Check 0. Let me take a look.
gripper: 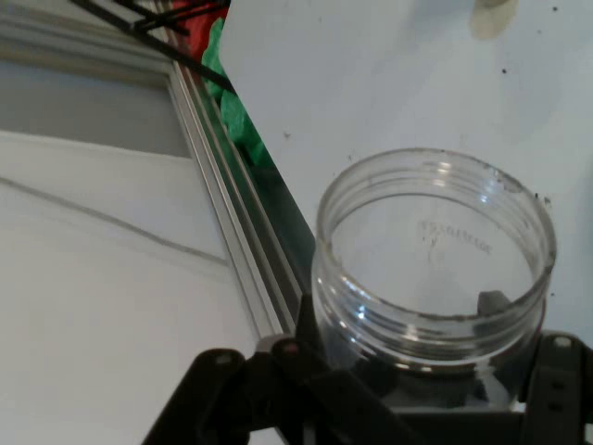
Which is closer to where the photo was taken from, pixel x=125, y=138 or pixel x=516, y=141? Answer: pixel x=516, y=141
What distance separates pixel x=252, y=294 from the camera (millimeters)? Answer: 678
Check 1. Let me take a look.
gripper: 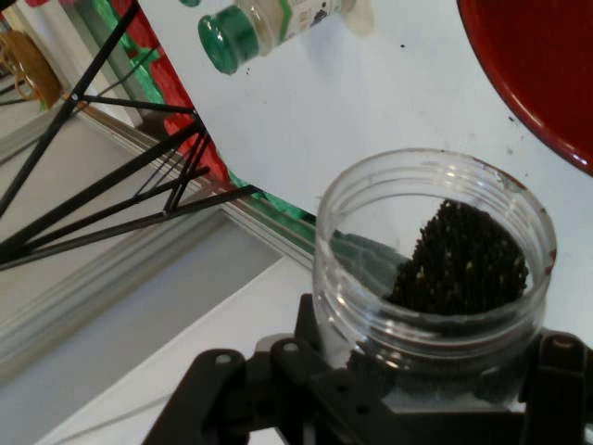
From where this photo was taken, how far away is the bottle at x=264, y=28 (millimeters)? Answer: 348
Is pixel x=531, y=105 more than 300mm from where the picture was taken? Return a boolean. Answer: false
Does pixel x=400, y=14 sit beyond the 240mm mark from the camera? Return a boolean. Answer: true
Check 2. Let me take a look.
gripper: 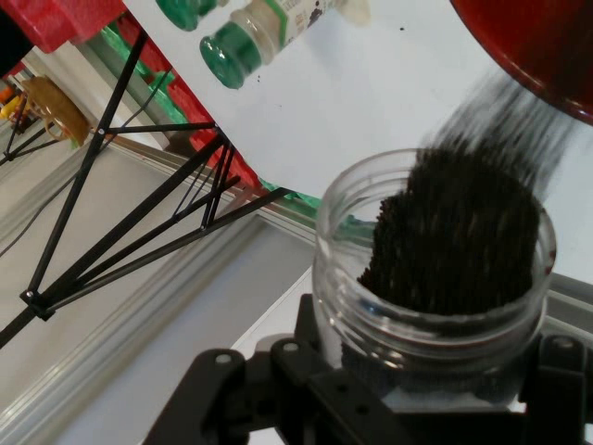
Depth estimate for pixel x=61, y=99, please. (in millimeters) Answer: 2114
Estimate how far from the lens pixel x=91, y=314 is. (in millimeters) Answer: 1265
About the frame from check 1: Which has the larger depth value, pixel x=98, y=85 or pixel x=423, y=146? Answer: pixel x=98, y=85
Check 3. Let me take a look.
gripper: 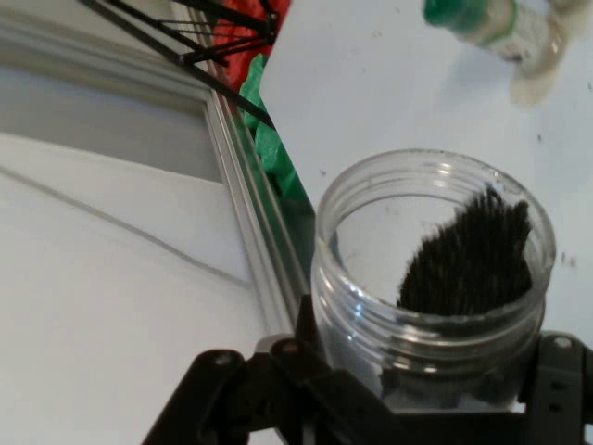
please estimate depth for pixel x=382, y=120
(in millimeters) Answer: 577
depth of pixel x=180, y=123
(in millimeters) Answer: 1130
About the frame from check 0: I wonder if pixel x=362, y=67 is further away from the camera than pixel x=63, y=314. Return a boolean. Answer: false
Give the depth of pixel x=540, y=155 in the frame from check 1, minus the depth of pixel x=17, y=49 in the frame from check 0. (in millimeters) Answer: -660
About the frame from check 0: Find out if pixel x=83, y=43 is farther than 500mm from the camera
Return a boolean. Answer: true
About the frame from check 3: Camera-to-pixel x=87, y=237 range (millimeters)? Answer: 759
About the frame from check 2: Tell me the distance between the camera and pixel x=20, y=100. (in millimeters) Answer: 2962
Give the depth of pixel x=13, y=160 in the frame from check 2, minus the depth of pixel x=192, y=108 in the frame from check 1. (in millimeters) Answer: 1872
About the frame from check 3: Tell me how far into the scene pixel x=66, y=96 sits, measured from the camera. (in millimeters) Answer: 1006
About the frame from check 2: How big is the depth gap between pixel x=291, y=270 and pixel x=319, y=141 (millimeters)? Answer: 442
